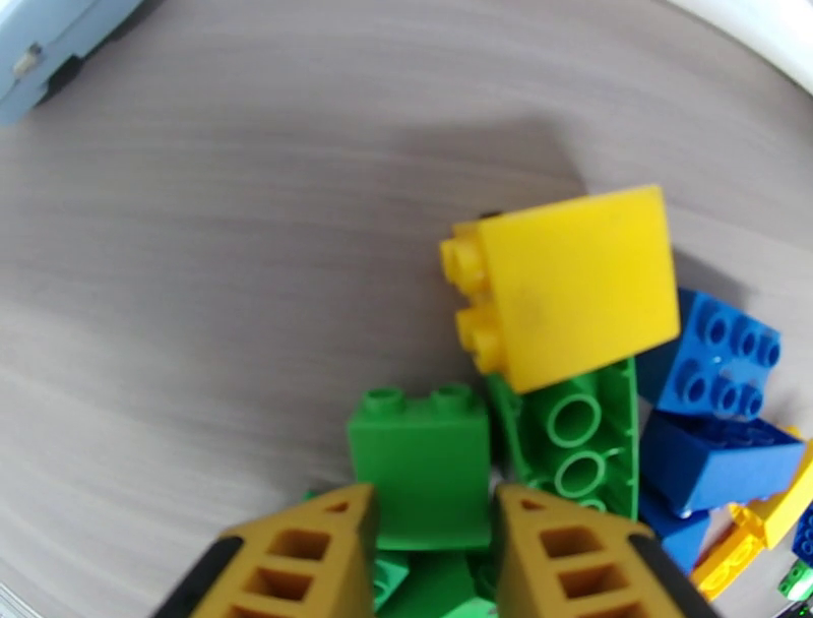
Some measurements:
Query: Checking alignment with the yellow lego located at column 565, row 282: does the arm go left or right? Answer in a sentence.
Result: In this image, the yellow lego located at column 565, row 282 sits on the gripper's right.
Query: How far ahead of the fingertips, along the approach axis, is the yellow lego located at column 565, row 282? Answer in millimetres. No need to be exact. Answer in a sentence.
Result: The remaining forward travel before the fingers are even with the yellow lego located at column 565, row 282 is 8 mm.
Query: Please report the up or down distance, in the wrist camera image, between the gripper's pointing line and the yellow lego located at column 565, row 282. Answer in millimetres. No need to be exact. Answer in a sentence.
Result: To bring the jaws onto the yellow lego located at column 565, row 282 vertically in the wrist view, the gripper should travel 53 mm up.
